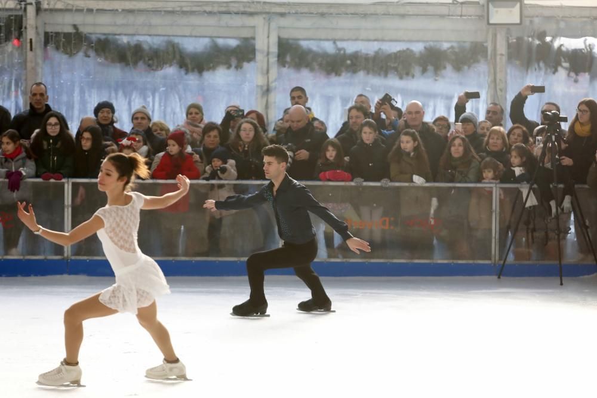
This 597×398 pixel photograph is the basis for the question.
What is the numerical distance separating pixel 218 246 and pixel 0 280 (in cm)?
207

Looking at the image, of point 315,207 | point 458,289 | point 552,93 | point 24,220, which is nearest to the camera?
point 24,220

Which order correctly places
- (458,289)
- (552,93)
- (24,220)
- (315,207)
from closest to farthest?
1. (24,220)
2. (315,207)
3. (458,289)
4. (552,93)

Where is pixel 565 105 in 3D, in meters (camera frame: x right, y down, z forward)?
(3.31, -1.16, 24.66)

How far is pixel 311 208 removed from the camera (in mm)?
13383

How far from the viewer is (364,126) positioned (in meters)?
19.3

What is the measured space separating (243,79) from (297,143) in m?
5.15

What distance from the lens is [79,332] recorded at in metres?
8.68

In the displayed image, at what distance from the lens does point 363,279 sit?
19094 mm

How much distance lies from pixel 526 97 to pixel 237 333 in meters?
10.7

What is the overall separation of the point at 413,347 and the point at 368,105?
10.7m

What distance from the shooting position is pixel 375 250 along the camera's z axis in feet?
63.0

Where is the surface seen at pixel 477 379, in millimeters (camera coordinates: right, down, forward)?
(824, 831, 9148)

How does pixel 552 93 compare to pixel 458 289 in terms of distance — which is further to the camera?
pixel 552 93

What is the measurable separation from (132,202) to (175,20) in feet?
52.4

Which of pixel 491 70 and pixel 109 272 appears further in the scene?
pixel 491 70

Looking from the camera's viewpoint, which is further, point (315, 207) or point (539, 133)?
point (539, 133)

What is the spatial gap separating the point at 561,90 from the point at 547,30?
0.79m

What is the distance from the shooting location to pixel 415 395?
27.5 feet

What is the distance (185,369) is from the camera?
901 cm

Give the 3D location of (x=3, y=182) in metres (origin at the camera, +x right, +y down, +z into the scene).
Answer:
(-2.75, -0.16, 18.61)

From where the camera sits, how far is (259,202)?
13414mm

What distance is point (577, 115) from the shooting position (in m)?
19.6
